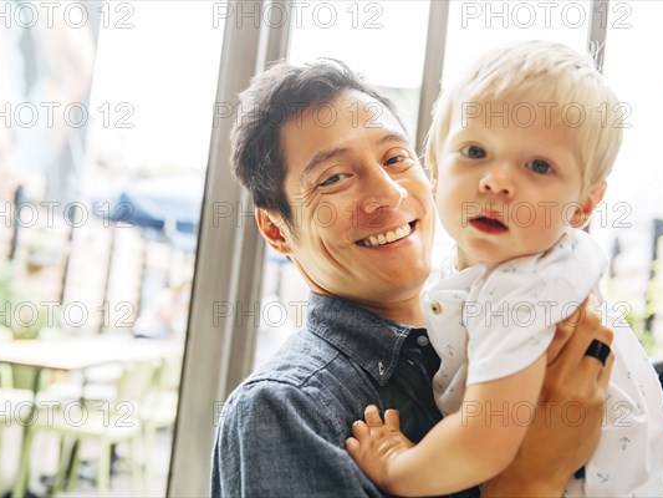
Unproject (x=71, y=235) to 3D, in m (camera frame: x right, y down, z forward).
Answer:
(-0.85, -0.04, 2.16)

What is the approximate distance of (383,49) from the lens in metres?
2.18

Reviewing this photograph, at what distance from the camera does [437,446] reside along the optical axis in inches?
37.4

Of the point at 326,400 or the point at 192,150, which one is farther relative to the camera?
the point at 192,150

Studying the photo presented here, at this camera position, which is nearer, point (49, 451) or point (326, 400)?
point (326, 400)

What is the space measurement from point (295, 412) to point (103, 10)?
1643 mm

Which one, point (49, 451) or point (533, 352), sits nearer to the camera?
point (533, 352)

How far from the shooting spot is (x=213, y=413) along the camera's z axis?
2043 millimetres

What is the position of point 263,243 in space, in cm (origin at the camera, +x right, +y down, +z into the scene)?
(-21, -2, 208)

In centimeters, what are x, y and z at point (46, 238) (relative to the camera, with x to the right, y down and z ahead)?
(-91, -3, 213)

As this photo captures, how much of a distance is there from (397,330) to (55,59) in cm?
157

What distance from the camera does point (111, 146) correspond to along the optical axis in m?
2.20

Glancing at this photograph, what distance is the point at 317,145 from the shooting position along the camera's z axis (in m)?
1.39

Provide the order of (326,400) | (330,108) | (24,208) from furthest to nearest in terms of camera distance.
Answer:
(24,208), (330,108), (326,400)

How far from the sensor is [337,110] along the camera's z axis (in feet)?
4.62

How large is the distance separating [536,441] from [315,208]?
2.06 feet

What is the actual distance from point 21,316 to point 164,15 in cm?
109

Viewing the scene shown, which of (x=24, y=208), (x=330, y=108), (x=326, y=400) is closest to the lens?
(x=326, y=400)

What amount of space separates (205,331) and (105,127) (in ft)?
2.48

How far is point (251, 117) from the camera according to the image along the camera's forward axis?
1.47 meters

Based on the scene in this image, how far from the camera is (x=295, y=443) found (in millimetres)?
1030

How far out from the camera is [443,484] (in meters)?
0.94

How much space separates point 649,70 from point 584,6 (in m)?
0.36
